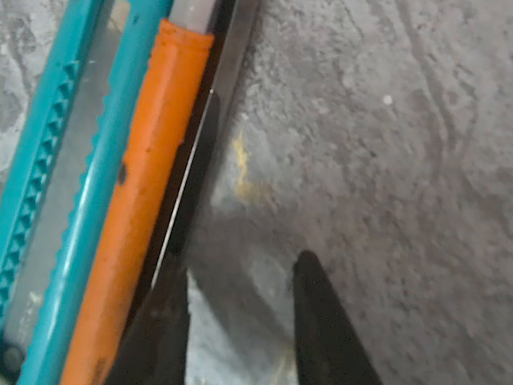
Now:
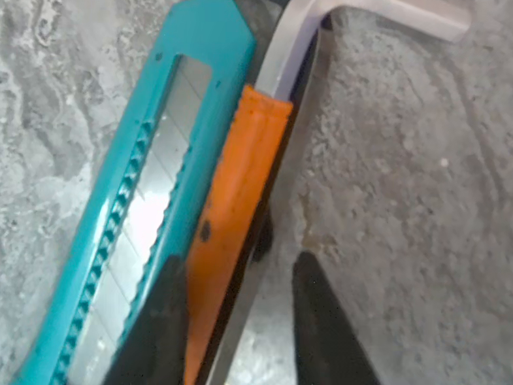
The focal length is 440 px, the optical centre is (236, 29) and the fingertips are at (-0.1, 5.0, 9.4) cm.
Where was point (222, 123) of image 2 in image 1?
[141, 60]
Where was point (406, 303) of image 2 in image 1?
[348, 255]
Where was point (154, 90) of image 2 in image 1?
[74, 31]
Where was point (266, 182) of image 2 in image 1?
[189, 122]
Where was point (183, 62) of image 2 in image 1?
[109, 1]
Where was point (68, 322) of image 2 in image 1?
out of view
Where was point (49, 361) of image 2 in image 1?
out of view
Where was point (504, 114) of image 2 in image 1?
[453, 43]
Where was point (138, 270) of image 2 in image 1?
[65, 219]
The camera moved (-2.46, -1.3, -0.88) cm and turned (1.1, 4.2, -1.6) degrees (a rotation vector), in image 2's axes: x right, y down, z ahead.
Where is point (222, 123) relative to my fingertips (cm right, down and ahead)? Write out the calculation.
Match in image 1: (141, 60)
Lens distortion: small
With the camera's turn undone = (141, 60) rotated by (-1.1, -4.2, 1.6) degrees = (105, 66)
Disparity in x = 105 - 222 = -117 px
Pixels from centre = 105 - 236 = -131 px
Depth = (focal length · move right - pixels from centre · move ahead) / disparity = (440 · (-2.46) - (-131) · (-0.88)) / (-117) = (-1082.4 - 115.28) / (-117) = -1197.68 / (-117) = 10.2 cm
Right of the camera = (x - centre x) · depth / focal length = (222 - 236) · 10.2 / 440 = -0.3 cm
Down from the camera = (y - centre y) · depth / focal length = (123 - 29) · 10.2 / 440 = 2.2 cm
Offset = (right, down, depth) - fingertips = (-0.3, 2.2, 10.2) - (-0.1, 5.0, 9.4) = (-0.2, -2.8, 0.8) cm
Would closing now pinch that exact spot? no
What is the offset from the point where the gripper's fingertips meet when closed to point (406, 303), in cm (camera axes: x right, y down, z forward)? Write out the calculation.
Match in image 1: (348, 255)
Lens distortion: small
With the camera's turn undone = (348, 255) rotated by (-1.1, -4.2, 1.6) degrees = (309, 265)
Disparity in x = 309 - 406 = -97 px
Pixels from centre = 309 - 236 = 73 px
Depth = (focal length · move right - pixels from centre · move ahead) / disparity = (440 · (-2.46) - 73 · (-0.88)) / (-97) = (-1082.4 - (-64.24)) / (-97) = -1018.16 / (-97) = 10.5 cm
Right of the camera ≈ 4.1 cm
Down from the camera ≈ 6.2 cm
Offset = (right, down, depth) - fingertips = (4.1, 6.2, 10.5) - (-0.1, 5.0, 9.4) = (4.2, 1.2, 1.1) cm
Would closing now pinch that exact spot? maybe
